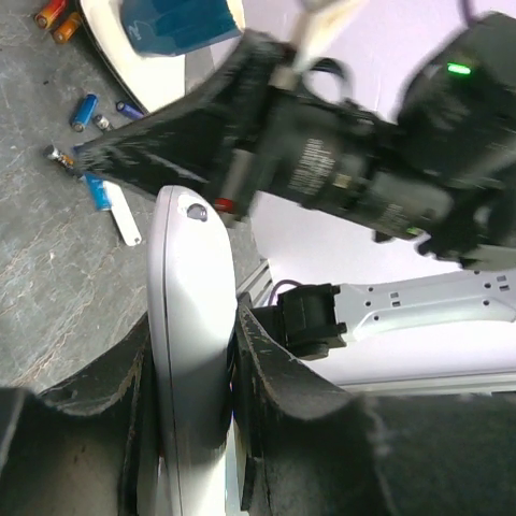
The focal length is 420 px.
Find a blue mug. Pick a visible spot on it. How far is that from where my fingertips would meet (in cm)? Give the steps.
Where the fingertips would meet: at (197, 314), depth ~ 14.9 cm
Blue mug: at (160, 27), depth ~ 41.9 cm
Ahead = object depth - fingertip depth = 41.9 - 14.9 = 27.0 cm
Right of the fingertips ~ -4.2 cm
Down from the fingertips ~ -25.1 cm
Total distance = sqrt(ahead**2 + right**2 + down**2) = sqrt(27.0**2 + (-4.2)**2 + (-25.1)**2) = 37.1 cm
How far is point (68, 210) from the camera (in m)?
0.310
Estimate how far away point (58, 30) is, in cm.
32.7
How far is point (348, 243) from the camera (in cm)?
80.1
